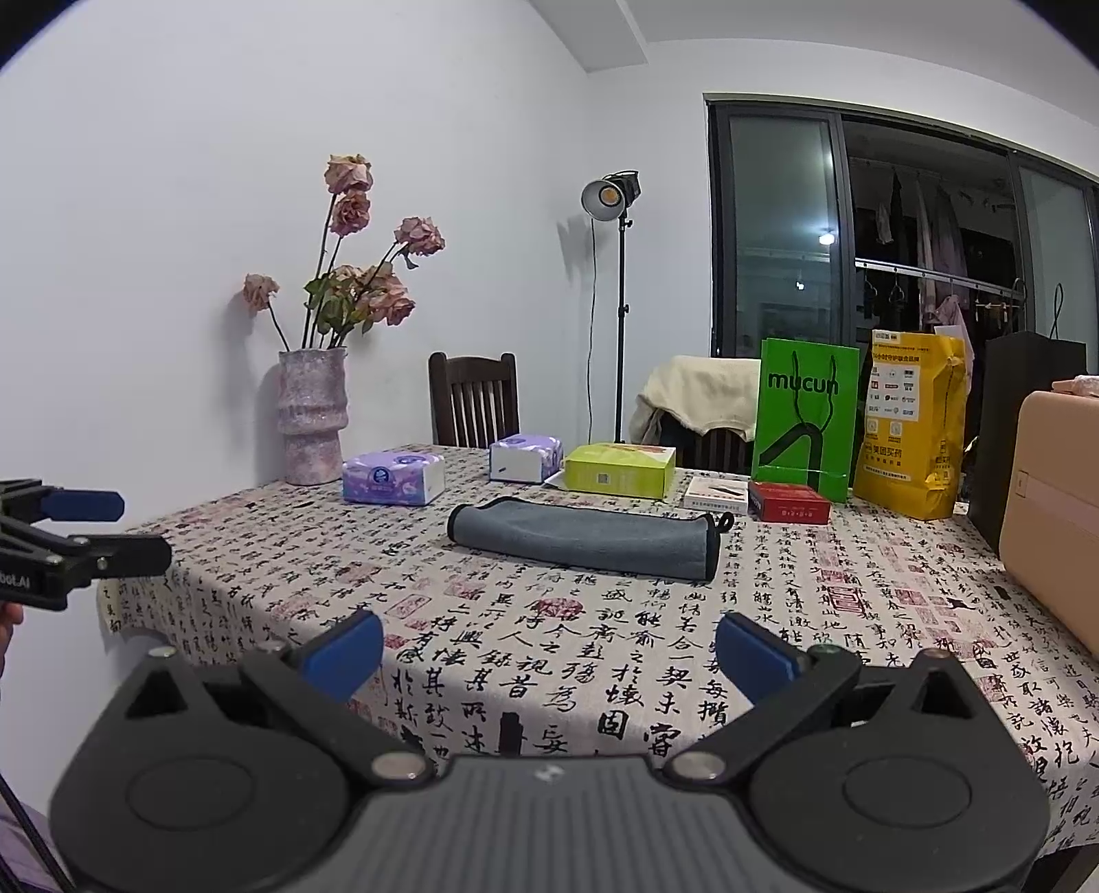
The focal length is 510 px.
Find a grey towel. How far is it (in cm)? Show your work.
Location: (558, 534)
Endpoints: (448, 524), (718, 549)
Span in the image = √((718 - 448)² + (549 - 524)²) = 271 px
Actual span ≈ 29.5 cm
Distance from the camera = focal length × actual span / span in the image = 510 × 29.5 / 271 = 55.5 cm
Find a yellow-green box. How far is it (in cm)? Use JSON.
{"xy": [612, 469], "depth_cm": 80.3}
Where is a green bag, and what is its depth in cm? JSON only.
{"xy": [807, 382], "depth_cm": 76.8}
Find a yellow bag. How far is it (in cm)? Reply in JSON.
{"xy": [910, 457], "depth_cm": 69.6}
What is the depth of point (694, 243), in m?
2.07
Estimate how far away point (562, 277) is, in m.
2.02
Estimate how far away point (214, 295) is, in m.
0.68
